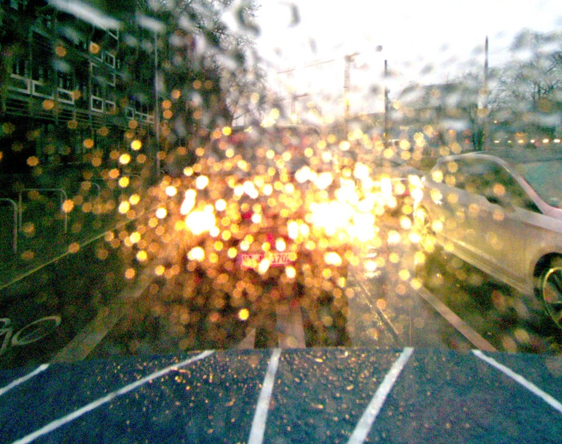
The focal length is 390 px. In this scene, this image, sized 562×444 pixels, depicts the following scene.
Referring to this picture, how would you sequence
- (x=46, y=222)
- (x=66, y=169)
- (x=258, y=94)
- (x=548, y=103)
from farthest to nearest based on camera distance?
(x=548, y=103) > (x=258, y=94) > (x=66, y=169) > (x=46, y=222)

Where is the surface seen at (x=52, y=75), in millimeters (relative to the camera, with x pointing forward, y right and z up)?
(25553, -15939, 10202)

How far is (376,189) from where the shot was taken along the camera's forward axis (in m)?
9.90

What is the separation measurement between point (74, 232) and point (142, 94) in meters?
35.3

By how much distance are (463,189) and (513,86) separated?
207ft

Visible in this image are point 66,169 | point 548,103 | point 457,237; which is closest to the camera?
point 457,237

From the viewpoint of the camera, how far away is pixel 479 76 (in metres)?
68.1

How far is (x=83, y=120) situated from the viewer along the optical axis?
26070 mm

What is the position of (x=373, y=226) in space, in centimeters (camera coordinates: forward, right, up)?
(986, 231, -5)

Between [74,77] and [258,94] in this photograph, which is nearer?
[74,77]

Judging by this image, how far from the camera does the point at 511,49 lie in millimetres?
63797

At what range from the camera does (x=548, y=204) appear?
4497 mm

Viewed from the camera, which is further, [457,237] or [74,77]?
[74,77]

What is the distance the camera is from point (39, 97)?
20820 millimetres

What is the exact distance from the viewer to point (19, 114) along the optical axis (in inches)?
823

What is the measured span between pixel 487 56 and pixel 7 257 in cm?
1881

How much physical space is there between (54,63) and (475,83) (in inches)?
2690

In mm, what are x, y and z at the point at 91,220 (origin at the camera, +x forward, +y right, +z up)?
(9949, -4799, 112)

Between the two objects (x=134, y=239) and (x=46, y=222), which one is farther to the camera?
(x=46, y=222)

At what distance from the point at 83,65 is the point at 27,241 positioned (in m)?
25.6

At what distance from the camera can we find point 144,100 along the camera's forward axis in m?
43.9

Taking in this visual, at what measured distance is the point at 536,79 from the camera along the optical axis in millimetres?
59035

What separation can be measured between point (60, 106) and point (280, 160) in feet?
75.9
